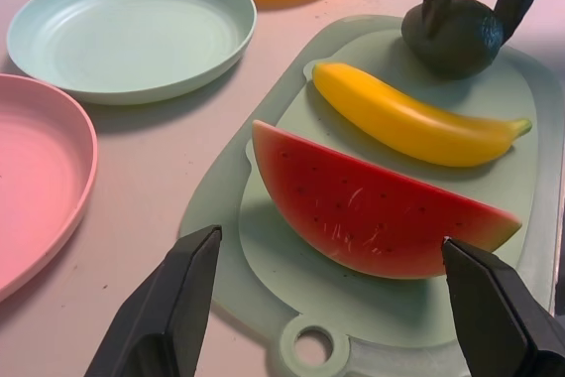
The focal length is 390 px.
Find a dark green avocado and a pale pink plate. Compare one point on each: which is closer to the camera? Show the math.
Dark green avocado: at (468, 40), depth ≈ 28.5 cm
Pale pink plate: at (38, 134), depth ≈ 24.8 cm
Comparison: 24.8 < 28.5
Closer: pale pink plate
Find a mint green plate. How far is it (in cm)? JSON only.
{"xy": [176, 54], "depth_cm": 31.3}
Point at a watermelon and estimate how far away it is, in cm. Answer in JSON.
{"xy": [382, 222], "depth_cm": 16.9}
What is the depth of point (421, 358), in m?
0.182
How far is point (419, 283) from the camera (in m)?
0.200
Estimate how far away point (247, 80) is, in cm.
30.0
